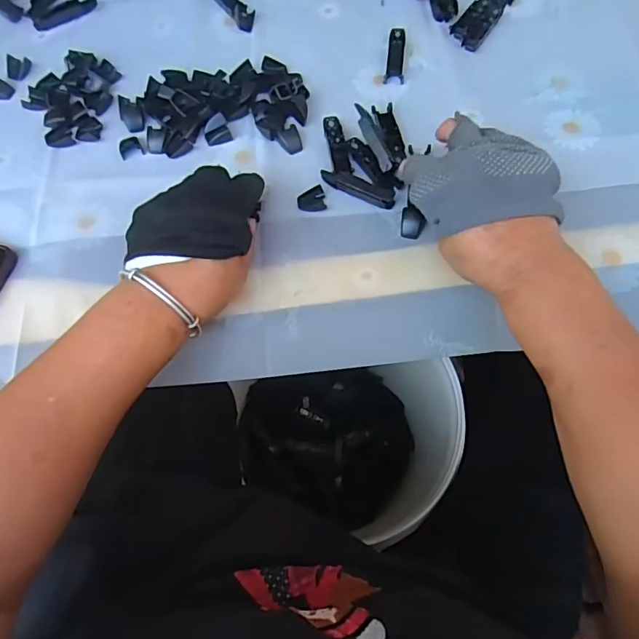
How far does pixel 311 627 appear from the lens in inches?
8.93

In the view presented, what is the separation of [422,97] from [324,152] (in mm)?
107

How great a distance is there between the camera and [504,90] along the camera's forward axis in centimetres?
44.8

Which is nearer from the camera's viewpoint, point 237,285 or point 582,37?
point 237,285

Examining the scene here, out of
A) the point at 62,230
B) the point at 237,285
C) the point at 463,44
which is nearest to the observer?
the point at 237,285

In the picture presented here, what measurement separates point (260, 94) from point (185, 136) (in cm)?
7.7

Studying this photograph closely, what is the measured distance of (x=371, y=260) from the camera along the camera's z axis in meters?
0.388

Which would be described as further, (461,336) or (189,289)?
(461,336)

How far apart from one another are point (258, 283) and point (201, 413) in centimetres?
11.9

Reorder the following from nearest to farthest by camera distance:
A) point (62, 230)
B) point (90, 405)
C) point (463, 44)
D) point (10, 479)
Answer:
point (10, 479) < point (90, 405) < point (62, 230) < point (463, 44)

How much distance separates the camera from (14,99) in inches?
17.92

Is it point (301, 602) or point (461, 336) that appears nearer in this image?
point (301, 602)

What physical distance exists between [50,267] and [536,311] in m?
0.354

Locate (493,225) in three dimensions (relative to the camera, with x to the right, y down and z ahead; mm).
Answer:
(115, -62, 326)

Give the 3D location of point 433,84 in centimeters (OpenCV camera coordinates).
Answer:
(10.4, -21.4, 45.2)

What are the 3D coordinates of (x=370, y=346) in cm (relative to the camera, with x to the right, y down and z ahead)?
(3.9, 2.1, 38.0)

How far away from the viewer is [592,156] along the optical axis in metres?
0.420

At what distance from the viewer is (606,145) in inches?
16.66

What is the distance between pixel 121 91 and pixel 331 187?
0.221 meters

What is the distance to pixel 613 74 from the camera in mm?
453

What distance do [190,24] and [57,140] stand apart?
179 mm

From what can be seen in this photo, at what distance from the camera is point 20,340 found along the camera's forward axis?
0.362m

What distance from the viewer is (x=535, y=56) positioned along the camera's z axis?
463mm
